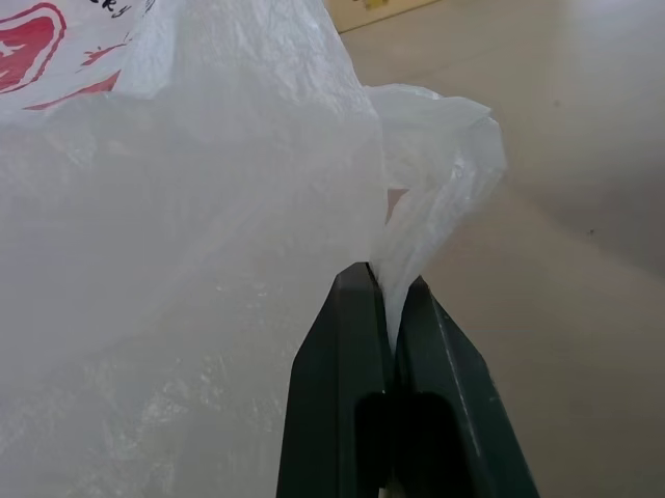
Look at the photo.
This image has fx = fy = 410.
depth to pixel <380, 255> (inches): 3
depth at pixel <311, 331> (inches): 3
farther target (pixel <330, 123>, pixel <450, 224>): pixel <330, 123>
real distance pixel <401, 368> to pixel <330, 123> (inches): 3
